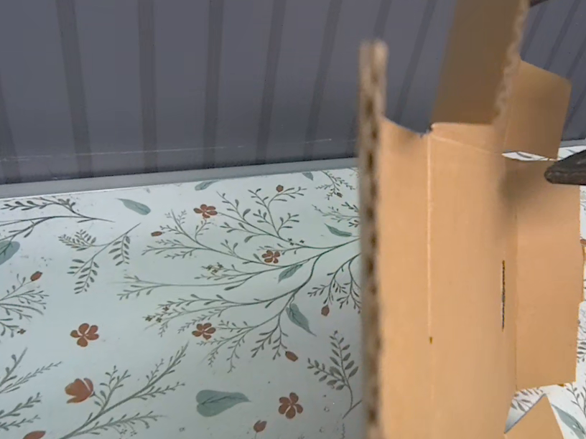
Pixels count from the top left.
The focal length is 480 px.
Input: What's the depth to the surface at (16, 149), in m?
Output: Depth: 0.46 meters.
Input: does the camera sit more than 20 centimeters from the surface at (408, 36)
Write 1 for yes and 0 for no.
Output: 1
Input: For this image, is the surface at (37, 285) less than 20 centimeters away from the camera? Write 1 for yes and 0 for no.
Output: 0
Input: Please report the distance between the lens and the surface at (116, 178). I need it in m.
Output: Close to 0.48 meters.
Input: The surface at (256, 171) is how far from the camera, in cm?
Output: Looks like 51 centimeters.
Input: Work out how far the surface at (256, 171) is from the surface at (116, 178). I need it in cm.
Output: That's roughly 13 centimeters.
